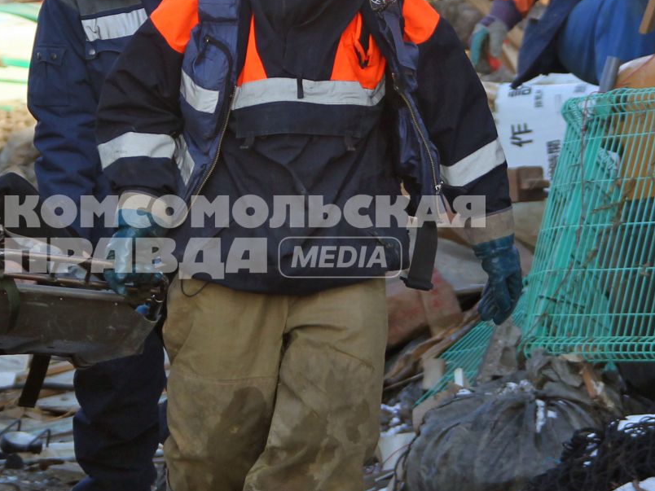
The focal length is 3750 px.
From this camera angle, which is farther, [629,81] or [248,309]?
[629,81]

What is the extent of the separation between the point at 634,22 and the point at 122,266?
20.8 feet

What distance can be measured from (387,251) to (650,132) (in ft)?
13.2

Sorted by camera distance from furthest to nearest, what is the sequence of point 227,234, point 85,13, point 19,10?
point 19,10 → point 85,13 → point 227,234

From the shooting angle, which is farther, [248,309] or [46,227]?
[46,227]

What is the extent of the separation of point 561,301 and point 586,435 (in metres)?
0.88

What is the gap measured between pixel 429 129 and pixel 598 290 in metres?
3.80

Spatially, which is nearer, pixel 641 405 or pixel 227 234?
pixel 227 234

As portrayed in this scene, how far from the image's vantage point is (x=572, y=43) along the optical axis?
50.6 feet

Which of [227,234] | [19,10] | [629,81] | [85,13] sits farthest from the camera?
[19,10]

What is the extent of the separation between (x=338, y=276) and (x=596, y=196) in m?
4.30

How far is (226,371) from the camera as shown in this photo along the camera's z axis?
8.88 meters

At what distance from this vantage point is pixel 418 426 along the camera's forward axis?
1389 centimetres

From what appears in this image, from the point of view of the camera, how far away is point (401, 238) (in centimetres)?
909

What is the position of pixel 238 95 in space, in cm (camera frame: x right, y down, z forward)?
(-21, -35, 886)

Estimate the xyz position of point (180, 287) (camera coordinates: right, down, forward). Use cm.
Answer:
(-35, 10, 902)

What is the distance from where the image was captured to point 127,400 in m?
11.1

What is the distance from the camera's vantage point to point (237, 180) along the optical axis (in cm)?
891

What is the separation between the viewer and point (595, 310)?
12.9m

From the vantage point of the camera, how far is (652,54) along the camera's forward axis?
46.1ft

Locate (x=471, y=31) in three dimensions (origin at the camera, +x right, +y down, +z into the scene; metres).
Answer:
(0.87, -1.29, 22.69)

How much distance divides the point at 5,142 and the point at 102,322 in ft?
45.3

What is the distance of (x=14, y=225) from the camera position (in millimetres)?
11042
